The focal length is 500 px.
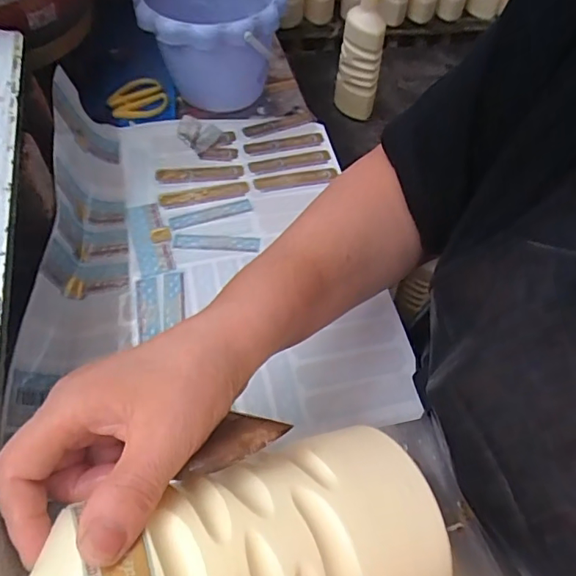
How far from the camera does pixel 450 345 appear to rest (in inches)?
11.63

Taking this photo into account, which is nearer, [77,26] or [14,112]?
[14,112]

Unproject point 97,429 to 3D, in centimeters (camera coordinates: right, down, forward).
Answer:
(-8.3, 6.3, 22.2)

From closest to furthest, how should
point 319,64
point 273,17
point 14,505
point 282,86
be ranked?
point 14,505 → point 273,17 → point 282,86 → point 319,64

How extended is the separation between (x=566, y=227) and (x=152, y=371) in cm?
20.4

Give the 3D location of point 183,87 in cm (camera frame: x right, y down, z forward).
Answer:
(-12.2, -23.5, 62.4)

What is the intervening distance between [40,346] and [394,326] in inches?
11.62

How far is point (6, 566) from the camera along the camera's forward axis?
20.8 centimetres

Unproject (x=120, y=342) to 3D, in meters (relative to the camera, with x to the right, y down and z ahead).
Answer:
(-0.143, 0.048, 0.440)

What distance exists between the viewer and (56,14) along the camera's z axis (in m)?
0.510

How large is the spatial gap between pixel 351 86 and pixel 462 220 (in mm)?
821

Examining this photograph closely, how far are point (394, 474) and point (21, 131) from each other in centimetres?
36.8

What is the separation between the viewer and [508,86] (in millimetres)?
267

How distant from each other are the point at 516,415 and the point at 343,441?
0.095 metres

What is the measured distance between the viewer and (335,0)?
1.342 metres

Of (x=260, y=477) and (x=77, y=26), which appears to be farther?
(x=77, y=26)

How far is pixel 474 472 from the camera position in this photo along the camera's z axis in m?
0.285

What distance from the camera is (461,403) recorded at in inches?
11.31

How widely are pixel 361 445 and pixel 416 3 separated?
1.398 metres

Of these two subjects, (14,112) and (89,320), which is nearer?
(14,112)

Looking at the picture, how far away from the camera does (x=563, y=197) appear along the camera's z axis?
23.5 centimetres

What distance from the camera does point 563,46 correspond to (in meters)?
0.235

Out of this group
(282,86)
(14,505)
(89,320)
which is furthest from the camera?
(282,86)
